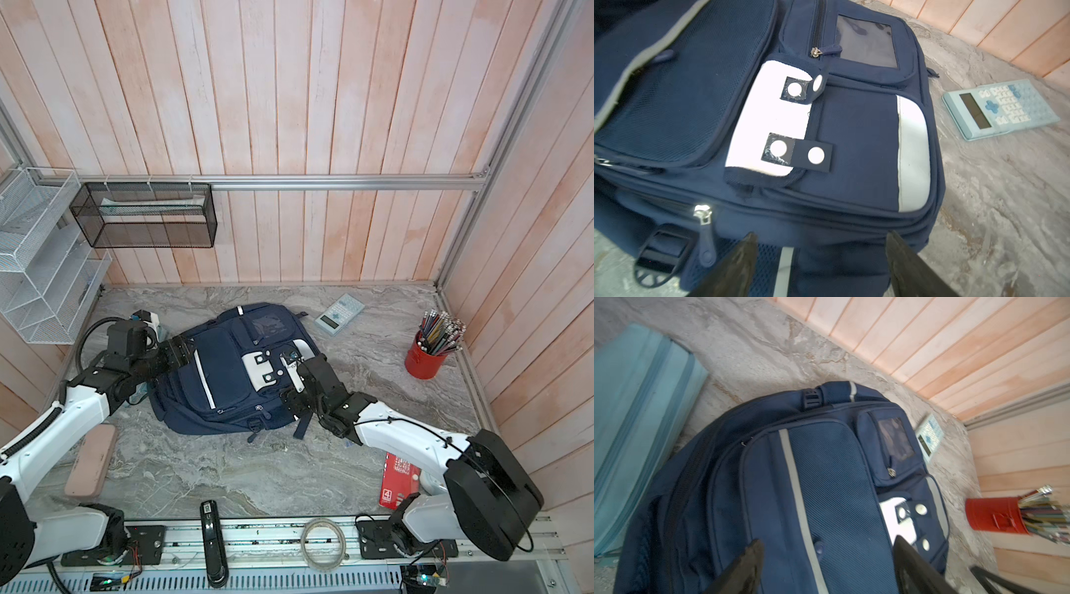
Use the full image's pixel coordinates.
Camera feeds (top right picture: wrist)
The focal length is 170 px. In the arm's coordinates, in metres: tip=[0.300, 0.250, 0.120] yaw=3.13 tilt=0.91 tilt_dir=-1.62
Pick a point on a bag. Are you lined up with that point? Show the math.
Bag: at (851, 141)
Spot straight below the gripper: (816, 236)
Gap right in the image ≈ 0.031 m
Gap up in the image ≈ 0.074 m
Image right, in the arm's axes = (cos(yaw), sin(yaw)) = (cos(3.13), sin(3.13)) = (-1.000, 0.012)
Image up, in the arm's axes = (-sin(yaw), cos(yaw)) = (-0.012, -1.000)
Move = gap right · image right + gap up · image up = 0.031 · (-1.000, 0.012) + 0.074 · (-0.012, -1.000) = (-0.032, -0.074) m
Goal = tip + move = (0.300, 0.250) + (-0.032, -0.074) = (0.268, 0.176) m
Distance to move = √((-0.032)² + (-0.074)²) = 0.081 m
Lined up (within 0.02 m)? 0.081 ≥ 0.02, so no
